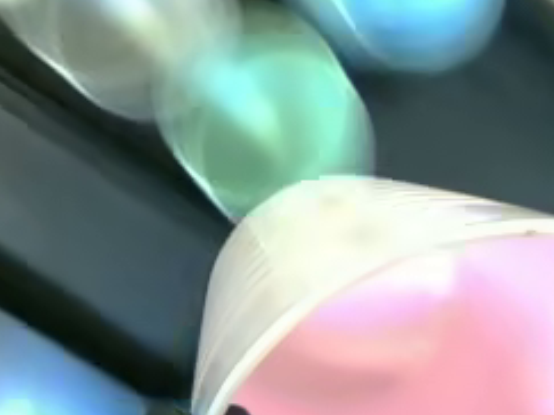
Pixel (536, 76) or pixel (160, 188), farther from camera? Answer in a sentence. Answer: Comparing how far pixel (536, 76) and pixel (160, 188) are from the camera, the farther is pixel (536, 76).
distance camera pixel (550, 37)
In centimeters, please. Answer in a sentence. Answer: In camera coordinates, pixel (550, 37) has a depth of 41.8 cm.
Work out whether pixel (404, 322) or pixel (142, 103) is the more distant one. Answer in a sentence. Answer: Of pixel (404, 322) and pixel (142, 103), the camera is farther from pixel (142, 103).
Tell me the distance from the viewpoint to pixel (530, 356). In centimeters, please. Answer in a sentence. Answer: By my estimate, pixel (530, 356) is 16.1 cm from the camera.
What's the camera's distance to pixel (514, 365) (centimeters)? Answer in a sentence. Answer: In camera coordinates, pixel (514, 365) has a depth of 16.3 cm.
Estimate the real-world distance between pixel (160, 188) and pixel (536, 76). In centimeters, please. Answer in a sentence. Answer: The 3D distance between pixel (160, 188) and pixel (536, 76) comes to 21.4 cm.
